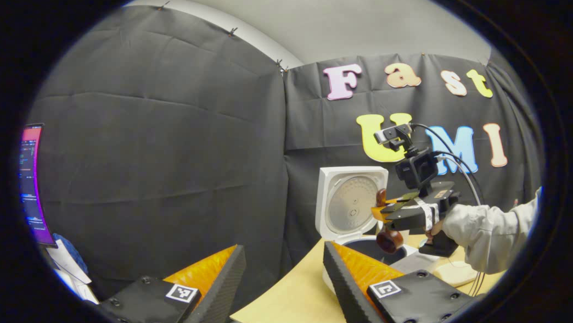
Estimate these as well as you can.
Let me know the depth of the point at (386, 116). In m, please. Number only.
0.965
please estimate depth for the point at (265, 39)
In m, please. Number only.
2.134
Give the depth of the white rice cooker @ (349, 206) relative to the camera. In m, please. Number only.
0.514
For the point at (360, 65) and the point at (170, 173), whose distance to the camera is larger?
point at (360, 65)
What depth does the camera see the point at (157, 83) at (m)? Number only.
0.555
